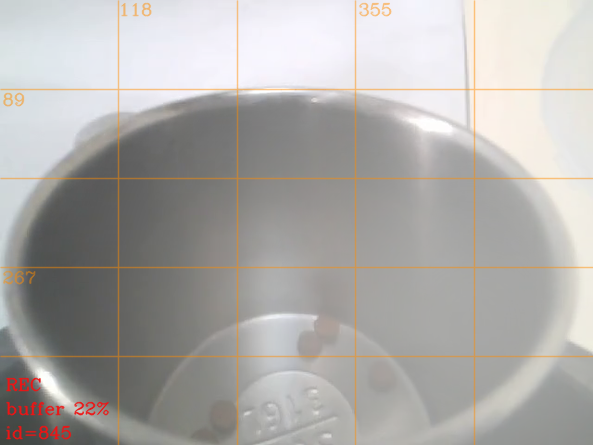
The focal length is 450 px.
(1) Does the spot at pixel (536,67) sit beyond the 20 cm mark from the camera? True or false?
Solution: true
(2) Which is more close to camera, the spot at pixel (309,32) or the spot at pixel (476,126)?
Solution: the spot at pixel (309,32)
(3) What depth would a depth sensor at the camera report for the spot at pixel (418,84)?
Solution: 41.8 cm
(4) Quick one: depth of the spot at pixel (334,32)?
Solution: 38.1 cm
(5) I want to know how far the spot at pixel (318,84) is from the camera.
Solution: 38.0 cm
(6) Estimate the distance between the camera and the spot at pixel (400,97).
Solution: 41.2 cm
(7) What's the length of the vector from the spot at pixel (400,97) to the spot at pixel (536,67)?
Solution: 11.0 cm
